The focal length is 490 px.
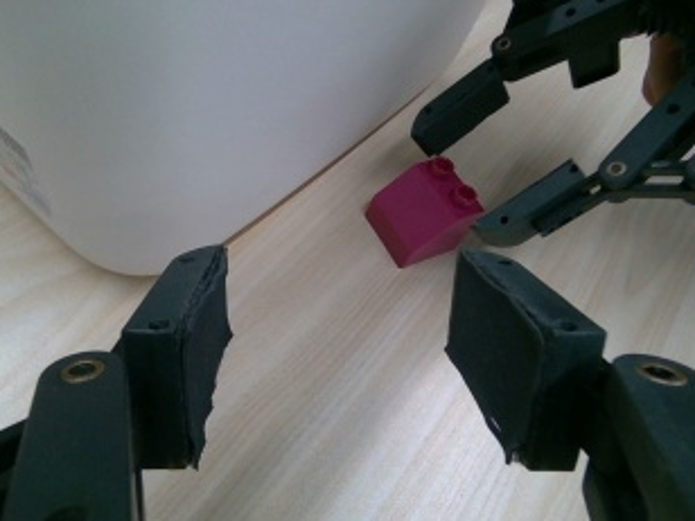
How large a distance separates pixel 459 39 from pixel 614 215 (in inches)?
4.91

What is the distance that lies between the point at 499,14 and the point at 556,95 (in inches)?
3.44

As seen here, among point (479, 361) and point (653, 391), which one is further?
point (479, 361)

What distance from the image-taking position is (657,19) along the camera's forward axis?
0.608ft

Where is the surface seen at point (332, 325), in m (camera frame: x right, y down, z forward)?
(-0.006, 0.026, 0.193)

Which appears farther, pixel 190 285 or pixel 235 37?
pixel 235 37

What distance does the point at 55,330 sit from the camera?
16.2 cm

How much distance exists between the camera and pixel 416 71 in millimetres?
242

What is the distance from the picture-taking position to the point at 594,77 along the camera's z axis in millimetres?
227

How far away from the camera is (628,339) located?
0.749 ft

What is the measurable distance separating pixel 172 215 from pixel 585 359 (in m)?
0.120

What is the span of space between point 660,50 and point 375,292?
14.9 cm

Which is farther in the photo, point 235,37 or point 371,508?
point 371,508

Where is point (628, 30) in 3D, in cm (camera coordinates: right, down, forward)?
(10.3, -8.5, 19.1)

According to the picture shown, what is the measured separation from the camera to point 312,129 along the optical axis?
186 mm

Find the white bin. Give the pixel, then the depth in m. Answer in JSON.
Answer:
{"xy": [161, 102], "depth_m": 0.114}

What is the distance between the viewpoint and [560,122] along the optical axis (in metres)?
0.307

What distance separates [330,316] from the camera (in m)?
0.194
